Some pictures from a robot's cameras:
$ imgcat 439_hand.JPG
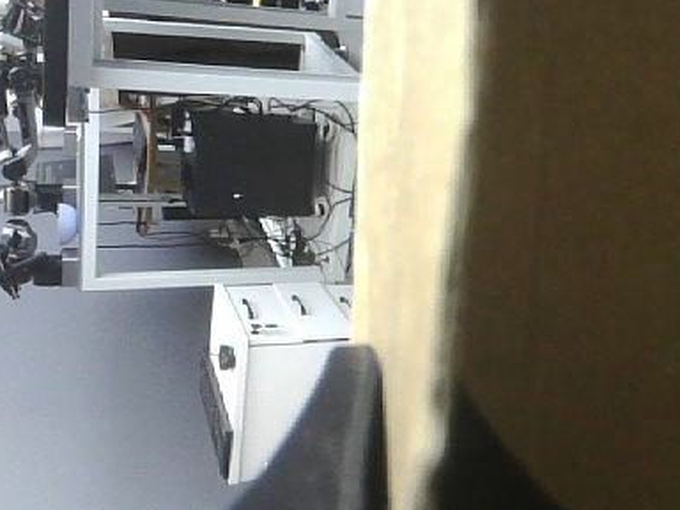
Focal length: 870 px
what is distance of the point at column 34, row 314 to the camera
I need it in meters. 3.21
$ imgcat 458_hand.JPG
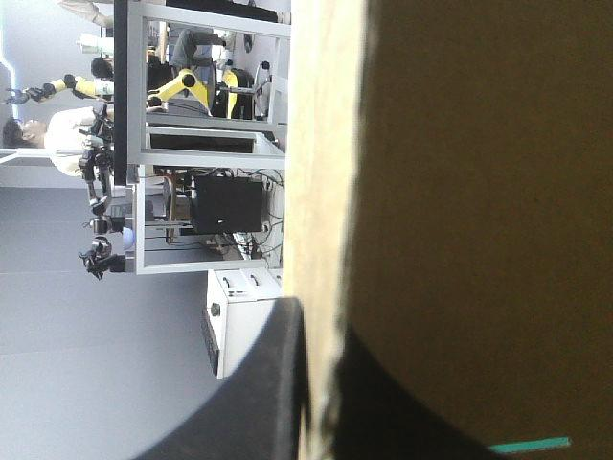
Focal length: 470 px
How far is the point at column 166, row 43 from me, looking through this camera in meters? 3.52
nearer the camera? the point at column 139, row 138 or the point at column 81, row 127 point at column 139, row 138
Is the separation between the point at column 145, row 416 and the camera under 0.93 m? no
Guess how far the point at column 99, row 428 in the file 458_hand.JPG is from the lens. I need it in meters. 2.19
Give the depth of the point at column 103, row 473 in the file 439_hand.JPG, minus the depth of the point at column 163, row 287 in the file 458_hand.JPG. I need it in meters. -0.57
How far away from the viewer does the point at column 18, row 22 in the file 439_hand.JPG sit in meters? 2.51
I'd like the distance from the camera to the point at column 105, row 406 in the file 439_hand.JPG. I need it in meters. 2.87
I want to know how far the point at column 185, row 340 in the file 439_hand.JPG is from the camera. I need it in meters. 3.22
